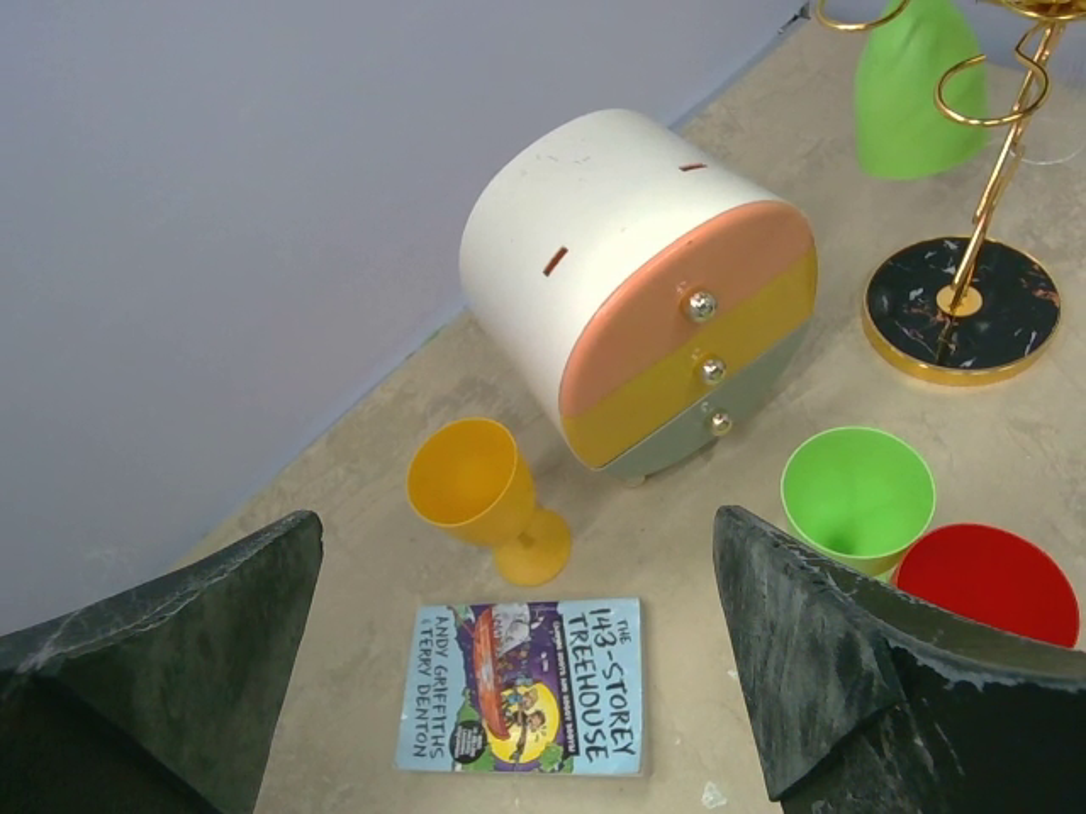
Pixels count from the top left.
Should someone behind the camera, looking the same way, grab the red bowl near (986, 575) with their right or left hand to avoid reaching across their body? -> right
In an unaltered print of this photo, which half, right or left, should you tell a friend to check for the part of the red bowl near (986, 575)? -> right
